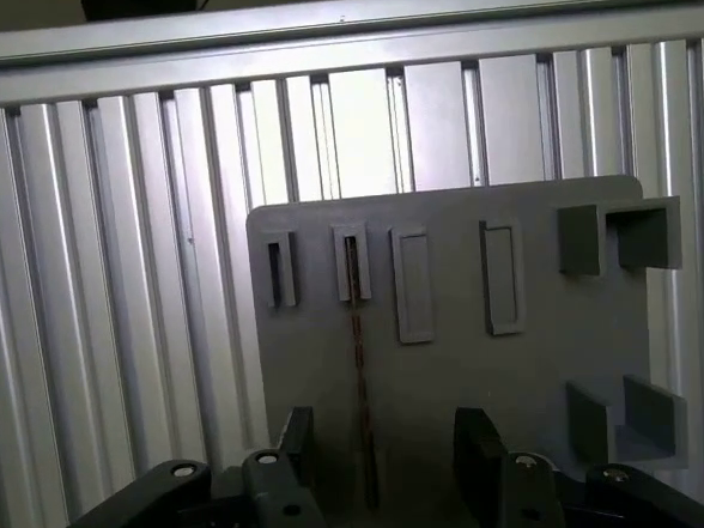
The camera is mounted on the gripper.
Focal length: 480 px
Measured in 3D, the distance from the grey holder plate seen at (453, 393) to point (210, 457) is 13.7 centimeters.
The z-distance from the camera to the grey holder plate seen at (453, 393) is 24.8 centimeters.
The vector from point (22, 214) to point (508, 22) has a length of 27.4 centimeters.
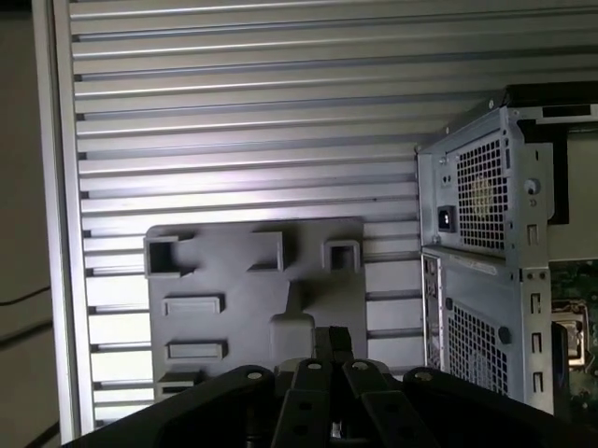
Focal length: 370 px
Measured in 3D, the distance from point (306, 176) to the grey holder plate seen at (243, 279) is 12.0 centimeters.
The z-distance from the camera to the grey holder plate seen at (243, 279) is 36.7 centimeters.
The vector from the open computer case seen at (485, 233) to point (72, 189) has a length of 38.5 centimeters.
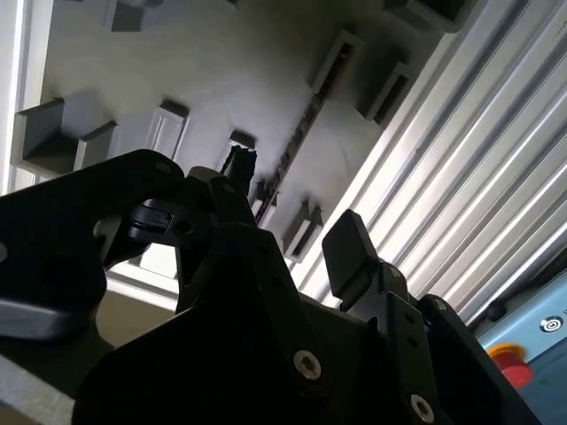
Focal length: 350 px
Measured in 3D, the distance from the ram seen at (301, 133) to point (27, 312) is 18.6 centimeters.
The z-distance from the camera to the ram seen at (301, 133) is 22.1 centimeters.
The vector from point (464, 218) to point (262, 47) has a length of 19.4 centimeters.
